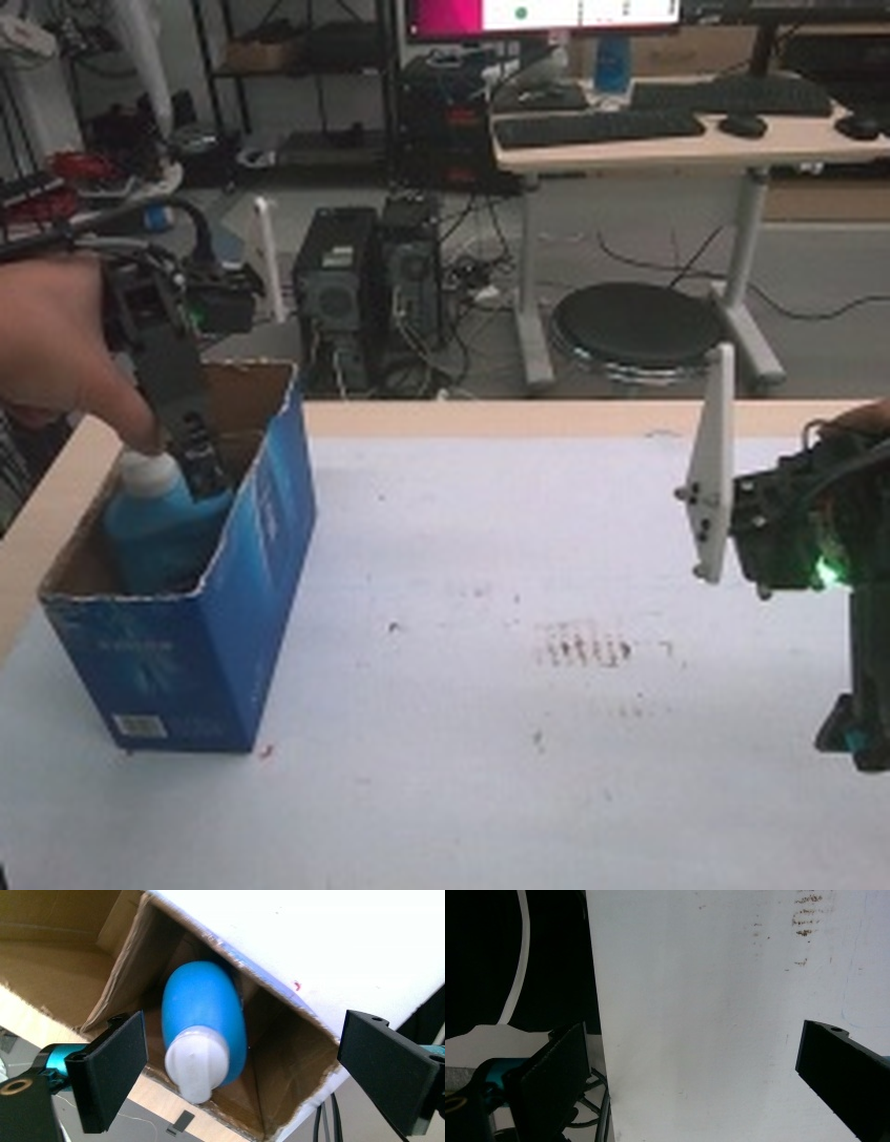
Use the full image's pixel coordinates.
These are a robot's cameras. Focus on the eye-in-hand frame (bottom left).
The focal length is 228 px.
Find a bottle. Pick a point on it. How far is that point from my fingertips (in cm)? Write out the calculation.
Where the fingertips would meet: at (243, 1029), depth ≈ 11.2 cm
Bottle: at (204, 1016), depth ≈ 13.2 cm
Ahead = object depth − fingertip depth = 13.2 − 11.2 = 2.0 cm
Right of the fingertips ≈ -2.1 cm
Down from the fingertips ≈ -0.6 cm
Distance = √(ahead² + right² + down²) = √(2.0² + (-2.1)² + (-0.6)²) = 3.0 cm
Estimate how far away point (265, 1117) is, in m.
0.188
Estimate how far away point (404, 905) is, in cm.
25.9
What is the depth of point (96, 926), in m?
0.285
